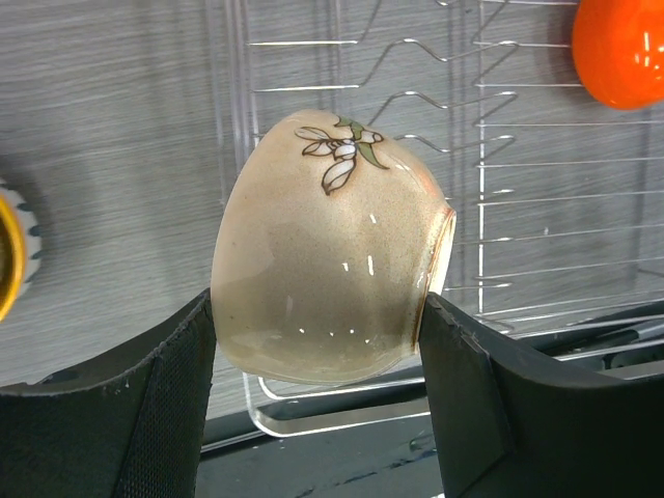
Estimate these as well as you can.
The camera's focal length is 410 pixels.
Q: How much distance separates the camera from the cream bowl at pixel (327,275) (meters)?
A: 0.124 m.
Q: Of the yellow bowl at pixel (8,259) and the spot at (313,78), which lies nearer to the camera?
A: The yellow bowl at pixel (8,259).
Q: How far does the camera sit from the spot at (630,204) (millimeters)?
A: 378 mm.
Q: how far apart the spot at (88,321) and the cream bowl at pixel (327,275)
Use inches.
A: 10.2 in.
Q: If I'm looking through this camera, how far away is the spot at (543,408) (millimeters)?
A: 67 mm.
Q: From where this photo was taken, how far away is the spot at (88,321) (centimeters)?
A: 30.4 cm.
